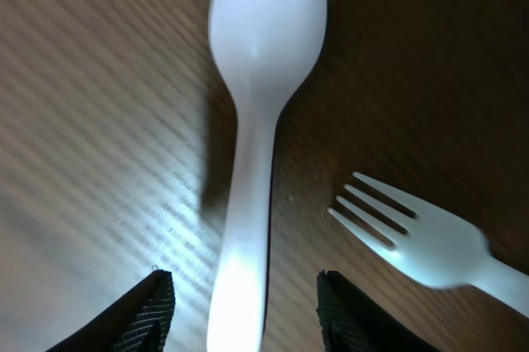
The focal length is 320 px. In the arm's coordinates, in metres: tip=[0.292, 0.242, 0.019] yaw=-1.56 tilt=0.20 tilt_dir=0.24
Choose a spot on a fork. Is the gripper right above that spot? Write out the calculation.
Fork: pixel (440, 254)
Where the gripper would land: (241, 247)
Error right in the image: about 0.067 m
Error up in the image: about 0.004 m
Image right, in the arm's axes = (cos(yaw), sin(yaw)) = (cos(-1.56), sin(-1.56)) = (0.011, -1.000)
Image up, in the arm's axes = (-sin(yaw), cos(yaw)) = (1.000, 0.011)
Move = error right * image right + error up * image up = 0.067 * (0.011, -1.000) + 0.004 * (1.000, 0.011) = (0.005, -0.067) m
Target = tip + move = (0.292, 0.242) + (0.005, -0.067) = (0.297, 0.175) m
Distance to move = sqrt(0.005^2 + (-0.067)^2) = 0.067 m
Lined up (within 0.02 m)? 0.067 >= 0.02, so no
